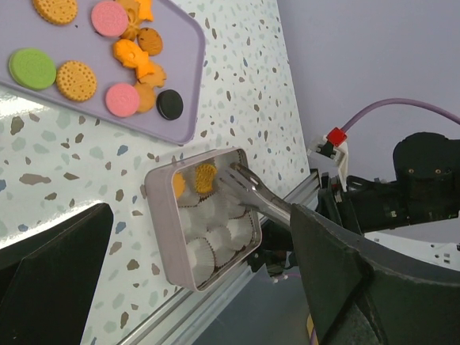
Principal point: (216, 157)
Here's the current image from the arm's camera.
(1) In centimetres, how far is the black cookie from the fingertips along x, y and z, given camera axes x right, y up, z backward? Positive values mean it lies in that axis's positive direction from the fingertips.
Solution: (-6.3, 10.7, -32.0)
